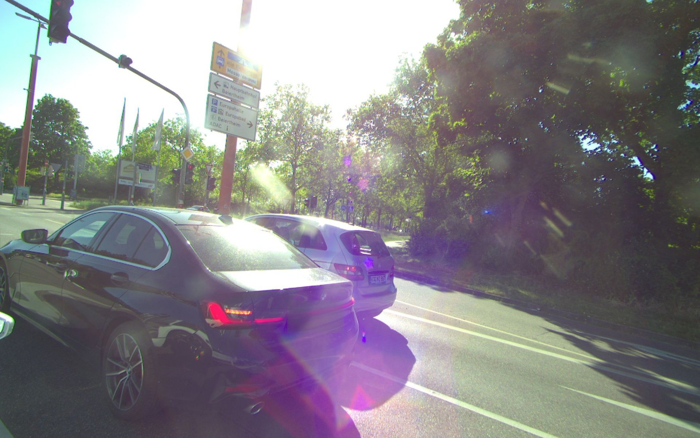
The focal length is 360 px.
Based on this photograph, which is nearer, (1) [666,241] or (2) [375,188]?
(1) [666,241]

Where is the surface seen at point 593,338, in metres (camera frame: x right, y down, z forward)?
(4.84, 2.12, 7.21)

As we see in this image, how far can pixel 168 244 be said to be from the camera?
2.67 m

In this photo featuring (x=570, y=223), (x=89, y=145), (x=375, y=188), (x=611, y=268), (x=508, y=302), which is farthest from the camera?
(x=89, y=145)

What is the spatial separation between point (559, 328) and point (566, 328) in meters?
0.16

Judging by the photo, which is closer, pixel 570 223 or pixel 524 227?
pixel 570 223

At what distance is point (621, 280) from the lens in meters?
10.8

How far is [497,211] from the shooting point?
55.1ft

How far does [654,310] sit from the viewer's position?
10.2 m

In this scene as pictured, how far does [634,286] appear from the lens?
34.9ft

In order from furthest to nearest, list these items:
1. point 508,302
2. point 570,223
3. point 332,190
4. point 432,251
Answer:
1. point 332,190
2. point 432,251
3. point 570,223
4. point 508,302

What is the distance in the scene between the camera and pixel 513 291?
1158 cm

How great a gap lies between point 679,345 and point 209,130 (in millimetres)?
14213

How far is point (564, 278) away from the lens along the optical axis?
11838 mm

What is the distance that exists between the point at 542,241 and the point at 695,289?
517 centimetres

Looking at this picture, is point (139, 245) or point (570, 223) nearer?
point (139, 245)

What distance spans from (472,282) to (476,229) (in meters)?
4.45

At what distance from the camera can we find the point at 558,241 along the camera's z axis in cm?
1321

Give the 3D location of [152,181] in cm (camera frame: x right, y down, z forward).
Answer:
(-1942, -441, 3510)

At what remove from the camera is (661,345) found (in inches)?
300

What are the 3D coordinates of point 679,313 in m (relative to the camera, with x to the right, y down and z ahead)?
(9.00, 2.23, 9.89)

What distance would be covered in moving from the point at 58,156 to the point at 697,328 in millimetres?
70074

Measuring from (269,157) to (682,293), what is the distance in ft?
112
